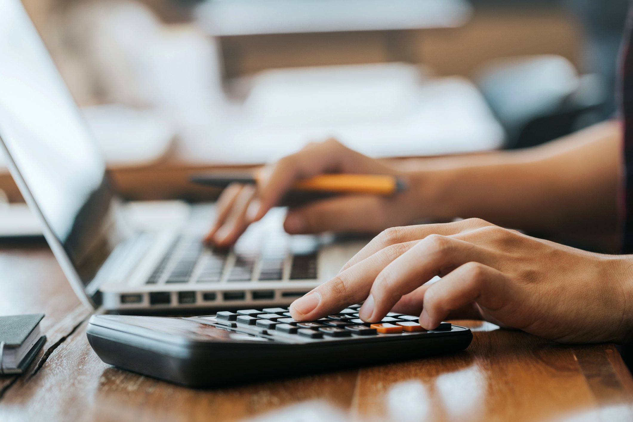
Prompt: Of the two, point (220,291) and the black calculator at (264,343), which is closest to the camera?
Response: The black calculator at (264,343) sits closer.

Prompt: Looking at this photo, what's the depth of point (514,261)? No need to be exact.
Response: It's about 42 cm away.

Prompt: Has point (335,354) got more than 21 cm of space between it and the camera?
Response: Yep.

